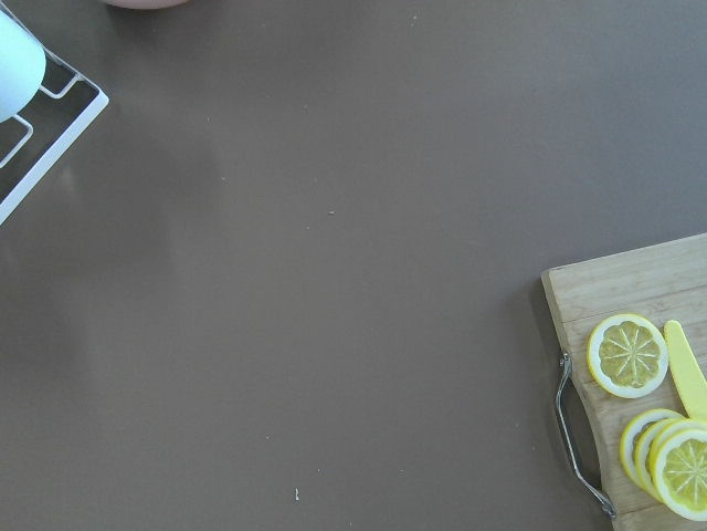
Estimate depth: point <447, 86>. I need it in centimetres.
=> 42.9
How far away does point <61, 269> sit from the point where this was shot? I need it in centimetres.
=> 39.6
What's the depth of point <181, 366> in this frame? I need it in centimetres.
=> 38.3
Guess how far point <584, 273> is from the lens. I need it in centimetres.
=> 38.2
How much distance separates the camera from point <136, 120>? I need it in centimetres.
=> 42.1
please estimate depth for point <372, 321>
I need it in centimetres.
=> 39.1
What's the camera's distance to point <465, 99>? I need it in centimetres.
=> 42.7
